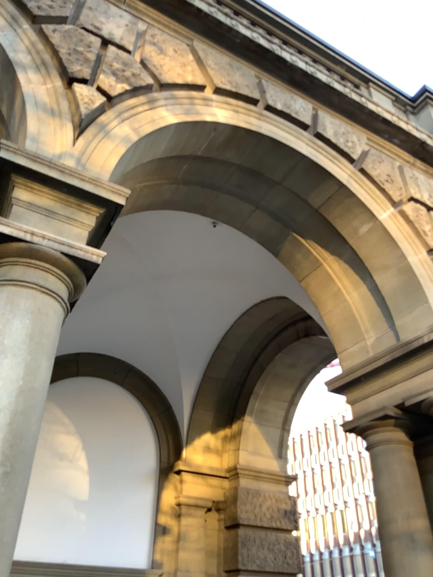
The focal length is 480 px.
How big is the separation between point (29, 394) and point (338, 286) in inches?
124

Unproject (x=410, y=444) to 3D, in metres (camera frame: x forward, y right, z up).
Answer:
(3.55, 1.45, -1.20)

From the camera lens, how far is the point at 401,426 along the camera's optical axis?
3641mm

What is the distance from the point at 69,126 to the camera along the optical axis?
8.43 feet

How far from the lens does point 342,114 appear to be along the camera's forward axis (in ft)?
14.1

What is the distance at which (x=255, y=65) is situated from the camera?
3.98m

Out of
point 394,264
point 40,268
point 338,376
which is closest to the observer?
point 40,268

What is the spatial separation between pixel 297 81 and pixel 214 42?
79 centimetres

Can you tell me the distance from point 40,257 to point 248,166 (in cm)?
229

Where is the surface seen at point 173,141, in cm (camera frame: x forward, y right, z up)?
(336, -29, 99)

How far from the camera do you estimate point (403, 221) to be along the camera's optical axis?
3.94 meters

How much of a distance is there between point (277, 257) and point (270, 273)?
272 mm

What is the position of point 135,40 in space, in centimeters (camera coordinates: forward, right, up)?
(326, -55, 165)

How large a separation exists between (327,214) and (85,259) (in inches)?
99.7

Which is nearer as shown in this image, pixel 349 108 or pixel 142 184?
pixel 142 184

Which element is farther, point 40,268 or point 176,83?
point 176,83

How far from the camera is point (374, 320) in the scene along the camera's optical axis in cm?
407

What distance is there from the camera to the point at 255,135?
3668 millimetres

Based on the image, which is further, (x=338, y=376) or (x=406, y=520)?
(x=338, y=376)

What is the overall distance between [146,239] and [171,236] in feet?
0.88

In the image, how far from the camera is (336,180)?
3900 mm

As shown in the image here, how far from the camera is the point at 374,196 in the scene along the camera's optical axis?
3.97m

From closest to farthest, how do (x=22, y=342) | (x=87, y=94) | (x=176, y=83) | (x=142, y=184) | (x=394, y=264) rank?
(x=22, y=342) < (x=87, y=94) < (x=176, y=83) < (x=142, y=184) < (x=394, y=264)
